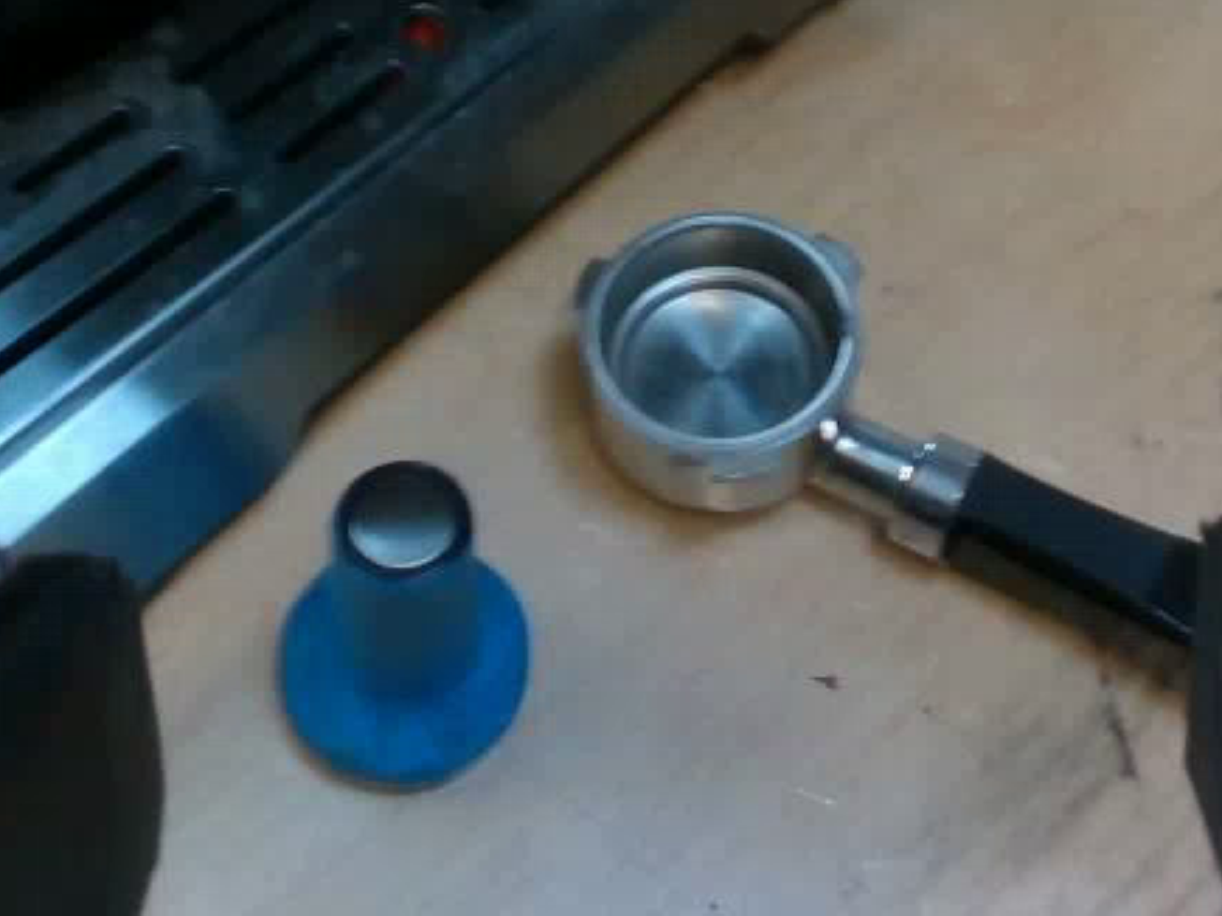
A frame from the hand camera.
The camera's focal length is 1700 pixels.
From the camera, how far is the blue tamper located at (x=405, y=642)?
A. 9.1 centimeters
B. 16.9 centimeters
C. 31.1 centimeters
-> C. 31.1 centimeters
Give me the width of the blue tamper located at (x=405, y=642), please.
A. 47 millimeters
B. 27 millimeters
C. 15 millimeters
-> A. 47 millimeters
